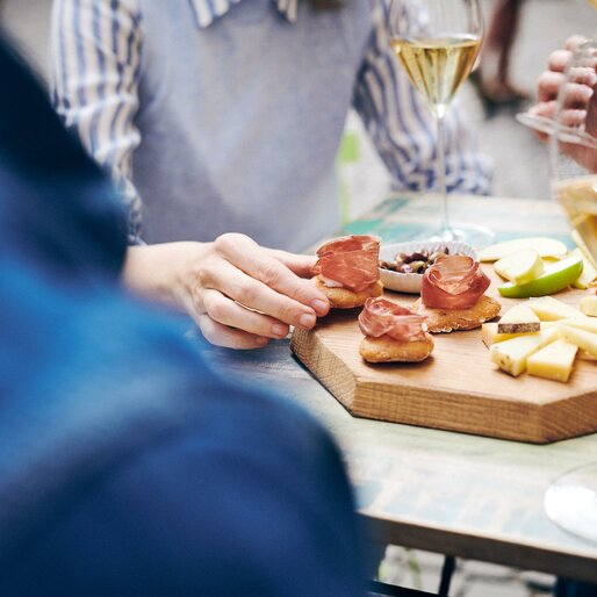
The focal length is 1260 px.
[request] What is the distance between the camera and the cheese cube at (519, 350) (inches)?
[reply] 36.3
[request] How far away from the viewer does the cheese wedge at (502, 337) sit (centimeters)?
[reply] 95.3
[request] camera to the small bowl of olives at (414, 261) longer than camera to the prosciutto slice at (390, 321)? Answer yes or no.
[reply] yes
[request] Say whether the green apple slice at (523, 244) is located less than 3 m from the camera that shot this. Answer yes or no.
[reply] yes
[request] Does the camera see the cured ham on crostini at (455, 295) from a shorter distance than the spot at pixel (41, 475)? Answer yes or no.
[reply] no
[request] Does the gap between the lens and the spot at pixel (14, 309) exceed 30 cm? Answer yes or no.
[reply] yes
